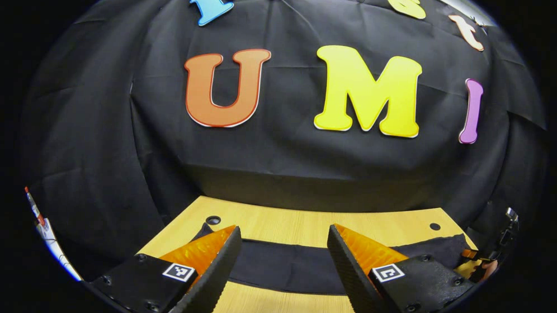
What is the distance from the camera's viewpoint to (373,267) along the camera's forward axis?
0.235 feet

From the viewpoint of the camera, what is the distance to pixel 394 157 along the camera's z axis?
0.498 meters

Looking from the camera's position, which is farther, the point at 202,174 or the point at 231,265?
the point at 202,174

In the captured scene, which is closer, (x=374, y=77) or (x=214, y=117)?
(x=374, y=77)

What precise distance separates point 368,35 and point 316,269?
788 millimetres

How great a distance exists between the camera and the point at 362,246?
9.9 centimetres

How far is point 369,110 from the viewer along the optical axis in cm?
47.2

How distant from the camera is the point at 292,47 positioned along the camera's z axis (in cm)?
46.2

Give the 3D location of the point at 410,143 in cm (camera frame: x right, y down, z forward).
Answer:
(44.0, -4.9, 47.9)

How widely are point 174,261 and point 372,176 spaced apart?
59.8 cm

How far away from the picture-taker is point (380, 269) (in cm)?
6.3

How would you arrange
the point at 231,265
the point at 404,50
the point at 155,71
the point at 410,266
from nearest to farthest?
the point at 410,266, the point at 231,265, the point at 404,50, the point at 155,71

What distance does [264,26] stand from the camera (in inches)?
17.83

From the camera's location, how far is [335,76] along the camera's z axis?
0.460 m

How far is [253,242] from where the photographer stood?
1.530ft

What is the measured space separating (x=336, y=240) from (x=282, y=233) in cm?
46.6

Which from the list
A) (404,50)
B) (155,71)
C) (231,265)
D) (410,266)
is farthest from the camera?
(155,71)

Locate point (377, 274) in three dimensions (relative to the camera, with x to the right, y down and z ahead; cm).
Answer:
(4.7, 6.7, 5.9)

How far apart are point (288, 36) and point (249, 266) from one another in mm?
767

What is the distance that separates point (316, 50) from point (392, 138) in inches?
15.62

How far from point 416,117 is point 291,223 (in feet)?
1.959

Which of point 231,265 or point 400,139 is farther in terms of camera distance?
point 400,139

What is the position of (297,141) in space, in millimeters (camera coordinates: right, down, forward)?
(59, -52, 547)
